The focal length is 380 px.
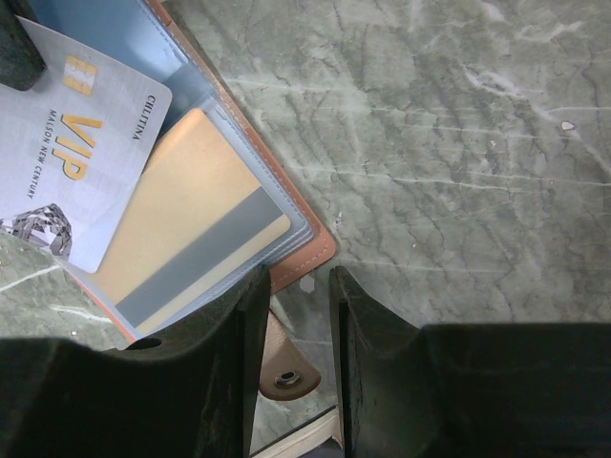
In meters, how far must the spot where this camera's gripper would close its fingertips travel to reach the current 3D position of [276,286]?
0.015

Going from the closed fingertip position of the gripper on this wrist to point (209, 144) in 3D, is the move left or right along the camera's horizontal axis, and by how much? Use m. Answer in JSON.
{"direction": "left", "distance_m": 0.033}

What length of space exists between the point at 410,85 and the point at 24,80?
121mm

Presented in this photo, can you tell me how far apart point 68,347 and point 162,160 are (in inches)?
4.39

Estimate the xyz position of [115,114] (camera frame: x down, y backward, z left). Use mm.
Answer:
(-38, -125, 66)

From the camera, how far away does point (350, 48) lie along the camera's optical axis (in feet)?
0.420

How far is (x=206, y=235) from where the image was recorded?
14.2 centimetres

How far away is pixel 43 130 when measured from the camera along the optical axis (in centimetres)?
12.7

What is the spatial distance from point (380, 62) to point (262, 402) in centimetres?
15.3

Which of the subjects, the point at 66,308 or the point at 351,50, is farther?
the point at 66,308

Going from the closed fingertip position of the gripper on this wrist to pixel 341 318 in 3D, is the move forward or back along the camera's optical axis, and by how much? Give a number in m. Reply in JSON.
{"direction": "back", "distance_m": 0.059}

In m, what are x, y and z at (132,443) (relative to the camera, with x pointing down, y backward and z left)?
(0.025, -0.043, 0.021)

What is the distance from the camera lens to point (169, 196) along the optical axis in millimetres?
138

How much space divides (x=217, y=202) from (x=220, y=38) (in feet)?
0.190

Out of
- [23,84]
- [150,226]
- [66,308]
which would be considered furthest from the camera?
[66,308]

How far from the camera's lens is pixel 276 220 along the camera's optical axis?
138 millimetres

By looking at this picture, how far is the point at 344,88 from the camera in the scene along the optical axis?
0.433ft

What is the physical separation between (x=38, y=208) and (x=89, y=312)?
2.15 inches

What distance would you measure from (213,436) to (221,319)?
2.7 centimetres

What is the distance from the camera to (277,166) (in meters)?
0.138

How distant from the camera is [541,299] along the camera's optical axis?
0.146 meters

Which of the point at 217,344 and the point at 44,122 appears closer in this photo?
the point at 217,344

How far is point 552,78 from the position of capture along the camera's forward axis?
12.4cm

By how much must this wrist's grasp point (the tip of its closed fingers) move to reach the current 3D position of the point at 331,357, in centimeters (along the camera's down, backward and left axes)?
(4.0, -1.4, -1.1)

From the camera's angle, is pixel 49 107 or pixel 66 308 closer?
pixel 49 107

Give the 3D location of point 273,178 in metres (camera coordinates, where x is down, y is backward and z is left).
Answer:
(-0.017, -0.134, 0.014)

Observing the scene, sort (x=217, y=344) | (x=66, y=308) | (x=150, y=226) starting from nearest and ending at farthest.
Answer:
(x=217, y=344)
(x=150, y=226)
(x=66, y=308)
